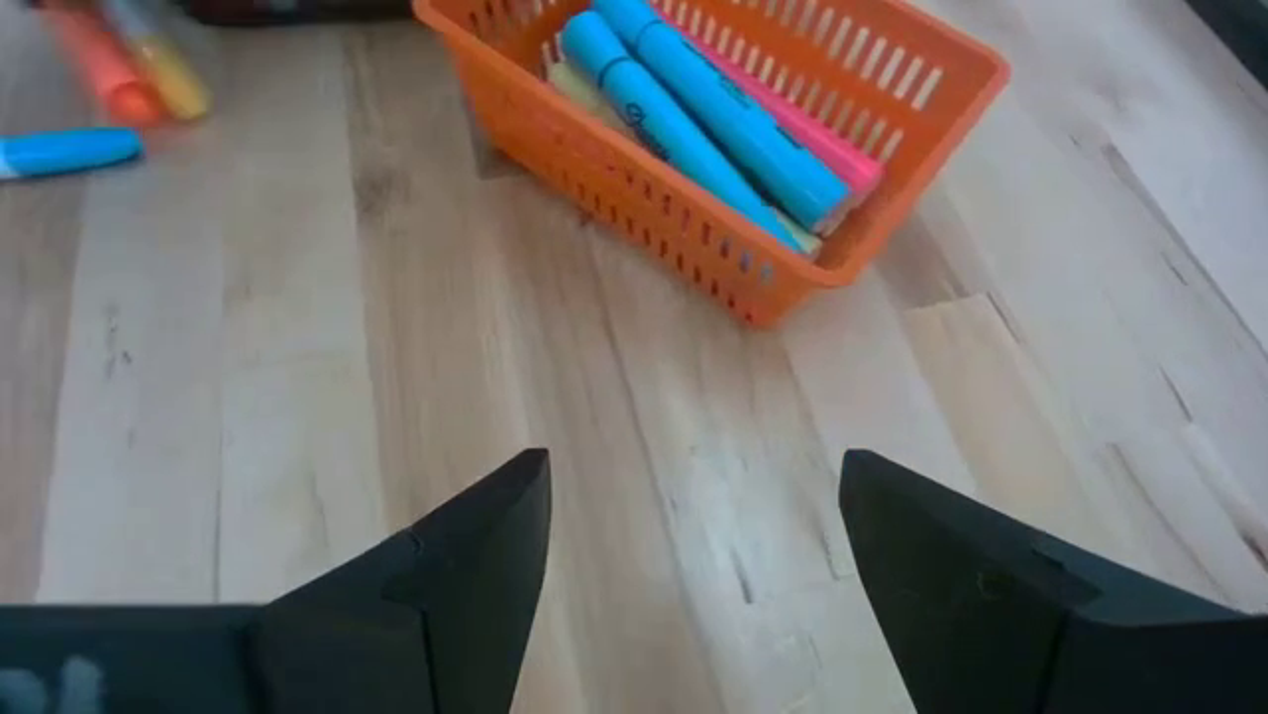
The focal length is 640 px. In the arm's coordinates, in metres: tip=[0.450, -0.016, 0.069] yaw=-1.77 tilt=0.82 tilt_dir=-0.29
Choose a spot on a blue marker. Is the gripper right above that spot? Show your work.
Blue marker: at (60, 151)
Spot straight below the gripper: (648, 552)
Offset right in the image ~ -0.196 m
Offset up in the image ~ 0.123 m
Image right, in the arm's axes = (cos(yaw), sin(yaw)) = (cos(-1.77), sin(-1.77)) = (-0.198, -0.980)
Image up, in the arm's axes = (-sin(yaw), cos(yaw)) = (0.980, -0.198)
Move = offset right * image right + offset up * image up = -0.196 * (-0.198, -0.980) + 0.123 * (0.980, -0.198) = (0.159, 0.168) m
Goal = tip + move = (0.450, -0.016) + (0.159, 0.168) = (0.609, 0.152) m
Length of the move = sqrt(0.159**2 + 0.168**2) = 0.231 m
Lined up (within 0.02 m)? 0.231 >= 0.02, so no
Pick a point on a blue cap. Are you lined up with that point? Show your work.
Blue cap: at (591, 46)
Spot straight below the gripper: (648, 552)
Offset right in the image ~ -0.023 m
Offset up in the image ~ 0.164 m
Image right, in the arm's axes = (cos(yaw), sin(yaw)) = (cos(-1.77), sin(-1.77)) = (-0.198, -0.980)
Image up, in the arm's axes = (-sin(yaw), cos(yaw)) = (0.980, -0.198)
Move = offset right * image right + offset up * image up = -0.023 * (-0.198, -0.980) + 0.164 * (0.980, -0.198) = (0.165, -0.010) m
Goal = tip + move = (0.450, -0.016) + (0.165, -0.010) = (0.615, -0.026) m
Length of the move = sqrt(0.165**2 + (-0.010)**2) = 0.165 m
Lined up (within 0.02 m)? 0.165 >= 0.02, so no
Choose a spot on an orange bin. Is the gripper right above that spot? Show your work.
Orange bin: at (882, 72)
Spot straight below the gripper: (648, 552)
Offset right in the image ~ 0.079 m
Offset up in the image ~ 0.156 m
Image right, in the arm's axes = (cos(yaw), sin(yaw)) = (cos(-1.77), sin(-1.77)) = (-0.198, -0.980)
Image up, in the arm's axes = (-sin(yaw), cos(yaw)) = (0.980, -0.198)
Move = offset right * image right + offset up * image up = 0.079 * (-0.198, -0.980) + 0.156 * (0.980, -0.198) = (0.137, -0.108) m
Goal = tip + move = (0.450, -0.016) + (0.137, -0.108) = (0.587, -0.124) m
Length of the move = sqrt(0.137**2 + (-0.108)**2) = 0.174 m
Lined up (within 0.02 m)? 0.174 >= 0.02, so no
